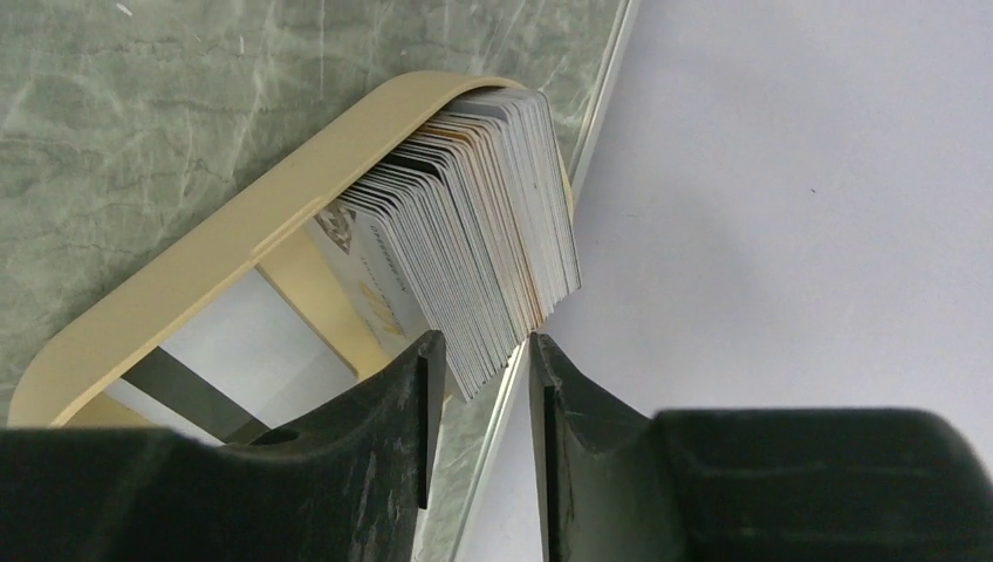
**left/right distance from the fingertips to the tan tray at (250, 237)
[cm]**
left 5.9 centimeters

**remaining fingertip advance to the tan tray in cm?**
approx. 0.9 centimeters

